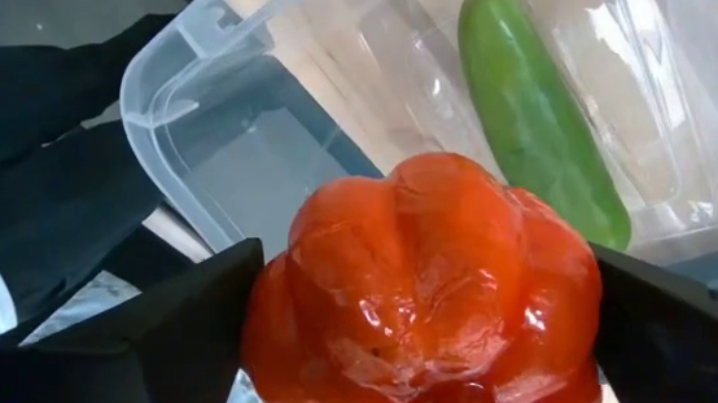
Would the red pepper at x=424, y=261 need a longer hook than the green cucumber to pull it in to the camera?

No.

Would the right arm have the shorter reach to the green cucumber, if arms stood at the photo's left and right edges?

Yes.

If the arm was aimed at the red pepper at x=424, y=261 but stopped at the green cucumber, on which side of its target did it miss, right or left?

Right.

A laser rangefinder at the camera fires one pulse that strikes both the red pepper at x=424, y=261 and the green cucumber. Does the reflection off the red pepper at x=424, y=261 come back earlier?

Yes.

